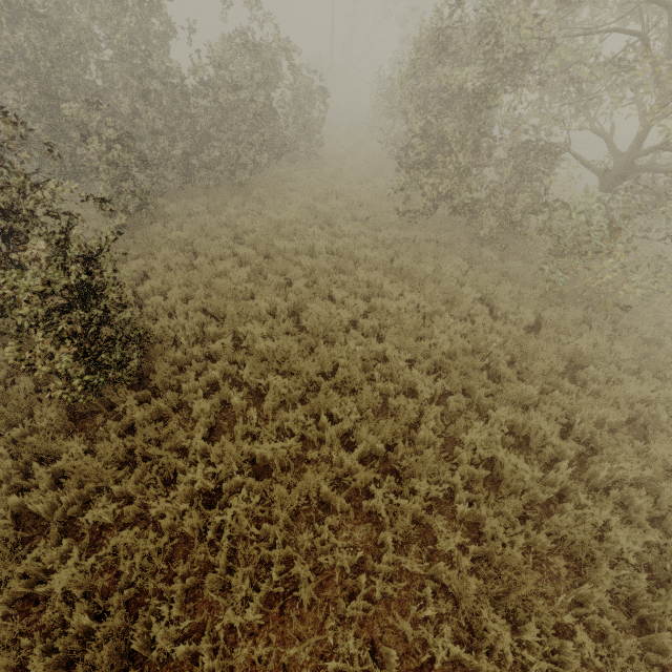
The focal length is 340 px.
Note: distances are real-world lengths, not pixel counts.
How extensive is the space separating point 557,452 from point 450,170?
24.2 feet

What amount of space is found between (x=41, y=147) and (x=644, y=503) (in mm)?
16654

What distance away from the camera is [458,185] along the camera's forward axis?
31.6 feet

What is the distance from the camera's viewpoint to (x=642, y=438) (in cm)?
594

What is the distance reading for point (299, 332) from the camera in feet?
24.8

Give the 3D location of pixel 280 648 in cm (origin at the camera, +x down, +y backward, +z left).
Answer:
(344, -371, 61)

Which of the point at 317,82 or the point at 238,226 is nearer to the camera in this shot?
the point at 238,226

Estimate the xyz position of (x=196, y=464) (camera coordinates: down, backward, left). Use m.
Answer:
(1.98, -5.17, 2.14)

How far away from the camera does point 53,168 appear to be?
37.4ft

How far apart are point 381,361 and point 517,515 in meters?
3.39

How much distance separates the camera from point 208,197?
1245cm

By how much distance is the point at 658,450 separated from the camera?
5.20m

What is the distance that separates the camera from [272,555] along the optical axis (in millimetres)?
4219

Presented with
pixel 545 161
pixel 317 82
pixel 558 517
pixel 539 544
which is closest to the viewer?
pixel 539 544

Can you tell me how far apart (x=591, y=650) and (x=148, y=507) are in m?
5.53

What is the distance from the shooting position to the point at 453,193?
10.0 m

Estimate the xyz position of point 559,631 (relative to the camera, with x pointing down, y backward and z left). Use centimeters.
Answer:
(344, -391, -260)

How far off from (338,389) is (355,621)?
342 cm

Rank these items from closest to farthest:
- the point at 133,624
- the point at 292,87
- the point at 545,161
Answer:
the point at 133,624
the point at 545,161
the point at 292,87

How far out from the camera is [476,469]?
5.05m

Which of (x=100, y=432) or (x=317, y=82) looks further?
(x=317, y=82)

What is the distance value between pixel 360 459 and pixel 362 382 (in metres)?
1.50

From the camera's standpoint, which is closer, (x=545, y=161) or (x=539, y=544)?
(x=539, y=544)
